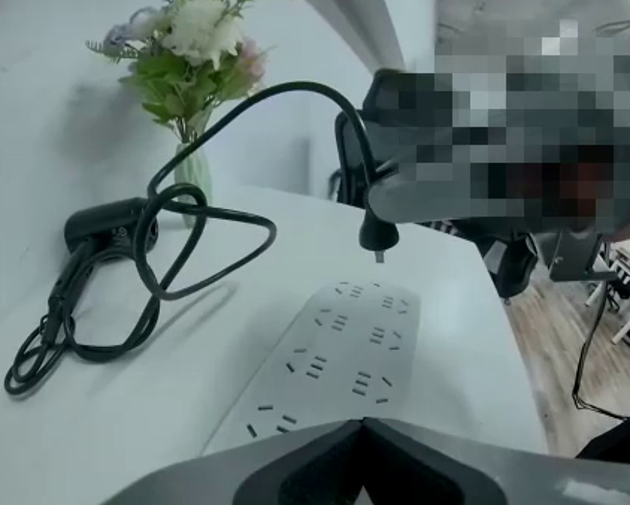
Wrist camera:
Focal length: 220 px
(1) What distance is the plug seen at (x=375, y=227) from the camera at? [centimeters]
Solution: I'd say 13.2cm.
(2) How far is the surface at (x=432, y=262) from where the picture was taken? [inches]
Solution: It's about 12.7in away.
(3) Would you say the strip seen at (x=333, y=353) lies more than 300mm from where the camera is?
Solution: nope
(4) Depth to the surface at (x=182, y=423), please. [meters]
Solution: Its depth is about 0.114m.
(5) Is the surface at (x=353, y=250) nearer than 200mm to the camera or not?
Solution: nope
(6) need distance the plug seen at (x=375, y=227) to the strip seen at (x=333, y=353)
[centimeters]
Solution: I'd say 8.3cm.
